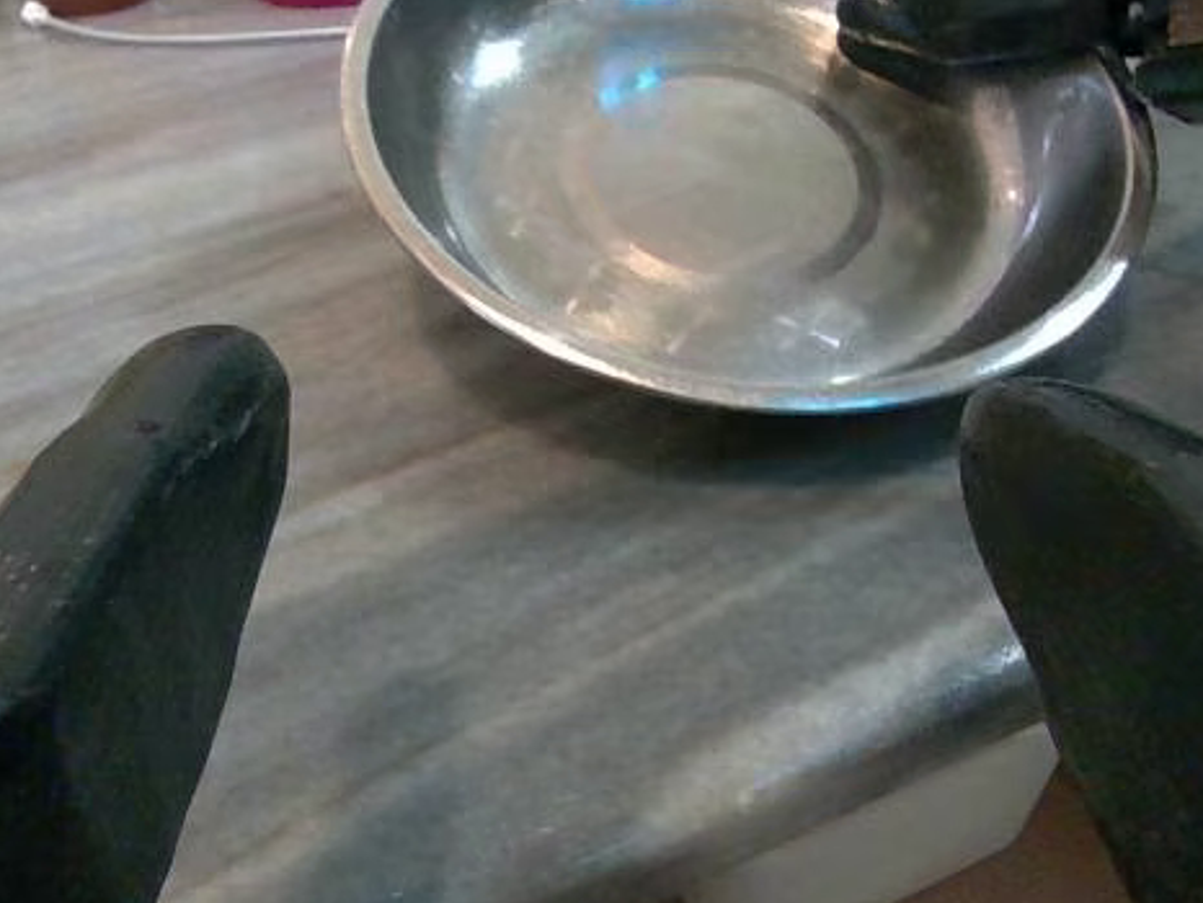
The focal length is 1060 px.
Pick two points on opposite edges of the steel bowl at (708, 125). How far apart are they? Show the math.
True size ≈ 15.2 cm
Endpoints: (344, 65), (1149, 199)
Size in pixels = √((1149 − 344)² + (199 − 65)²) = 816 px
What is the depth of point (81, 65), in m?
0.377
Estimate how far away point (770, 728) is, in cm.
13.9
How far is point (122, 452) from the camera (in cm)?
7.2
